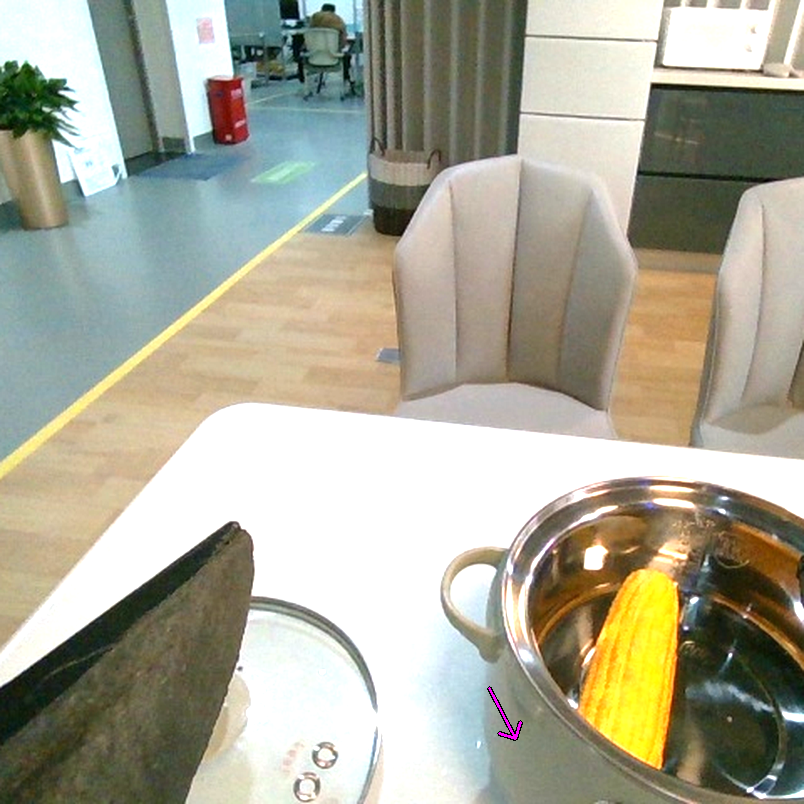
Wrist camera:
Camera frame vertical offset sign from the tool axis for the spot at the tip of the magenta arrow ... Down.
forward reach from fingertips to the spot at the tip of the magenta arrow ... 14.5 cm.
